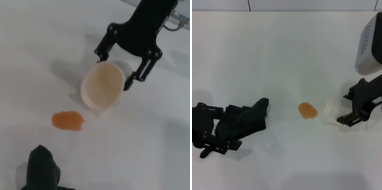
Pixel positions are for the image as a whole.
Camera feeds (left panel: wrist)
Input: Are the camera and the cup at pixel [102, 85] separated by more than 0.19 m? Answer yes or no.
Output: yes
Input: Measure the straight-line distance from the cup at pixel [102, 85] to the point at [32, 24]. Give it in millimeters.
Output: 244 mm
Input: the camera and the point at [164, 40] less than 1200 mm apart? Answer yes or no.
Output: yes
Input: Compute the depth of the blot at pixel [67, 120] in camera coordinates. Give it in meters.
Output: 0.347 m
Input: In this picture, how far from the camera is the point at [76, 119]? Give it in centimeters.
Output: 35.5 cm
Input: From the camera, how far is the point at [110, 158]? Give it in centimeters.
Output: 32.2 cm
